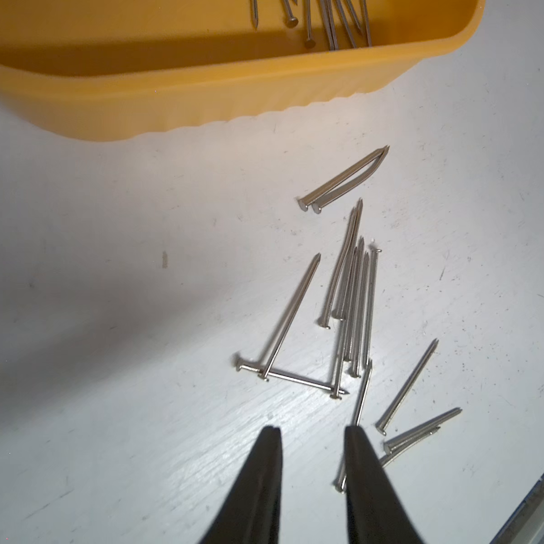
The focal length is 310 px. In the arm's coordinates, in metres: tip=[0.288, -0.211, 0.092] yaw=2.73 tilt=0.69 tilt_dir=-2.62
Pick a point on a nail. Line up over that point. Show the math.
Nail: pixel (383, 422)
Spot straight below the gripper: (254, 376)
Gap right in the picture ≈ 0.088 m
Gap up in the picture ≈ -0.039 m
Picture right, in the arm's axes = (cos(yaw), sin(yaw)) = (cos(2.73), sin(2.73)) = (-0.916, 0.400)
Picture up, in the arm's axes = (-sin(yaw), cos(yaw)) = (-0.400, -0.916)
Move = gap right · picture right + gap up · picture up = 0.088 · (-0.916, 0.400) + (-0.039) · (-0.400, -0.916) = (-0.065, 0.071) m
Target = tip + move = (0.288, -0.211) + (-0.065, 0.071) = (0.223, -0.140) m
Length of the move = √((-0.065)² + 0.071²) = 0.096 m
Lined up before moving (within 0.02 m)? 0.096 ≥ 0.02, so no
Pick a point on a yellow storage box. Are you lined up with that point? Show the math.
Yellow storage box: pixel (178, 50)
Spot straight below the gripper: (254, 376)
Gap right in the picture ≈ -0.042 m
Gap up in the picture ≈ 0.156 m
Picture right, in the arm's axes = (cos(yaw), sin(yaw)) = (cos(2.73), sin(2.73)) = (-0.916, 0.400)
Picture up, in the arm's axes = (-sin(yaw), cos(yaw)) = (-0.400, -0.916)
Move = gap right · picture right + gap up · picture up = -0.042 · (-0.916, 0.400) + 0.156 · (-0.400, -0.916) = (-0.024, -0.160) m
Target = tip + move = (0.288, -0.211) + (-0.024, -0.160) = (0.264, -0.371) m
Length of the move = √((-0.024)² + (-0.160)²) = 0.162 m
Lined up (within 0.02 m)? 0.162 ≥ 0.02, so no
